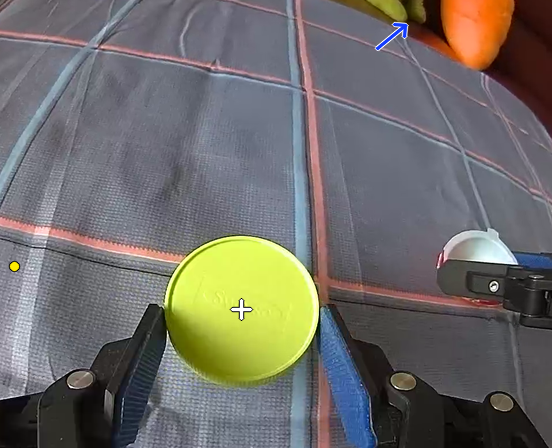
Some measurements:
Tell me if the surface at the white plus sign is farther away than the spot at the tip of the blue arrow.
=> no
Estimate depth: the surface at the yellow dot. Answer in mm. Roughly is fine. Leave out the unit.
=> 127
